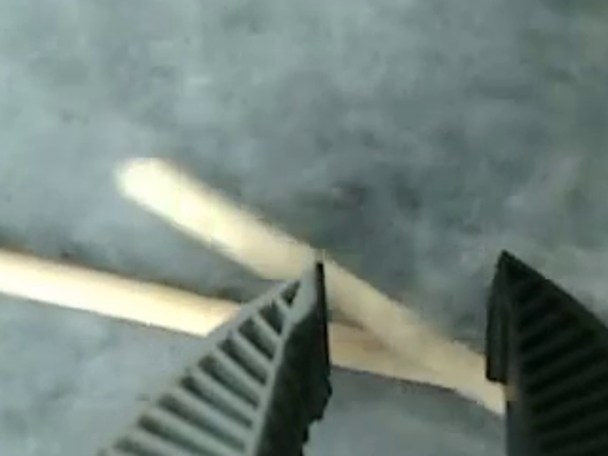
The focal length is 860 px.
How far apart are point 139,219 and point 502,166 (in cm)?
5.6

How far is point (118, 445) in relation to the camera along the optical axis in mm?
98

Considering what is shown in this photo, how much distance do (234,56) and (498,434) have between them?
0.239ft

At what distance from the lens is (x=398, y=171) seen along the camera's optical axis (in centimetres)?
13.1

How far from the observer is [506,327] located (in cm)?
11.2

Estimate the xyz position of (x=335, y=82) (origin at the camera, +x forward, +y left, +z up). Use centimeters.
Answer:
(12.9, -0.5, 2.2)

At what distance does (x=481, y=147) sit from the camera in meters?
0.129

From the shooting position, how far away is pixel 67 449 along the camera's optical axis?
14.2cm

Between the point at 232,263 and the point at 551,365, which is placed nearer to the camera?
the point at 551,365

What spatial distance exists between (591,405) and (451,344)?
0.135ft

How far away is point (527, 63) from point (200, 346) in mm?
63

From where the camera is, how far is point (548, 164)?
0.423ft

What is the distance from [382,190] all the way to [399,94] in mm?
15

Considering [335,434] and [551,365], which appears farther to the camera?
[335,434]

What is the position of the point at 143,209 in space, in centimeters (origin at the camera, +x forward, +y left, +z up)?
(13.4, 2.4, 0.3)

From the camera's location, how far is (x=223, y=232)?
0.134 m

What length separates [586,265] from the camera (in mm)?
132

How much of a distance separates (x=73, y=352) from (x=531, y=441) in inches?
2.99

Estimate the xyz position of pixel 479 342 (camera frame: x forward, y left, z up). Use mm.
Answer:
(135, -28, -18)

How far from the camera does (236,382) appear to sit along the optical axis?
0.106 meters
